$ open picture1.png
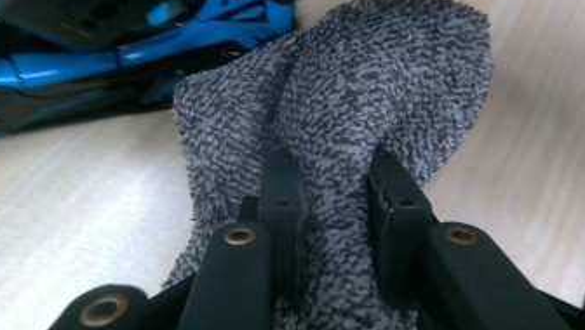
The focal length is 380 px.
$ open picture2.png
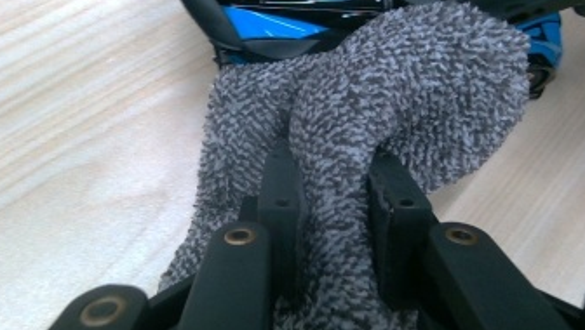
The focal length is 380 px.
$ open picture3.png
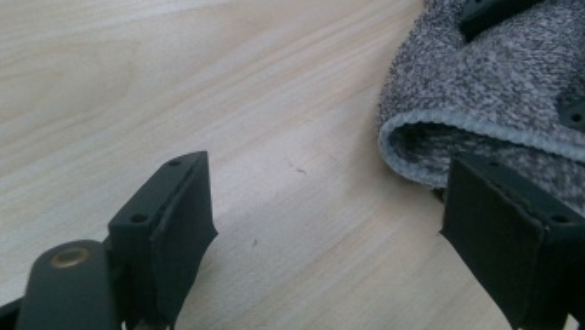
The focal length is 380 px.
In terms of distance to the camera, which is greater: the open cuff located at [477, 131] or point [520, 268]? the open cuff located at [477, 131]
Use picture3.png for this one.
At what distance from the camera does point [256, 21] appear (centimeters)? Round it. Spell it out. seventeen centimetres
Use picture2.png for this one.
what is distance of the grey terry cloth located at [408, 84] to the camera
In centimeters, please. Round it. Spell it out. eight centimetres
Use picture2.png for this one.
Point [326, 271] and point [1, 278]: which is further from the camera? point [1, 278]
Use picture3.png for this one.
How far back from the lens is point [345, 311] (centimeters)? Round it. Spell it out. twelve centimetres
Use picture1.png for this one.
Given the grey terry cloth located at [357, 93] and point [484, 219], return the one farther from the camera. point [484, 219]
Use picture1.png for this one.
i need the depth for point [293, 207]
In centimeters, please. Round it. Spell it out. seven centimetres
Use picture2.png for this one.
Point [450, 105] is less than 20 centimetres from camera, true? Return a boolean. true
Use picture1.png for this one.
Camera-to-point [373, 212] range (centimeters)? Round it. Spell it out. seven centimetres
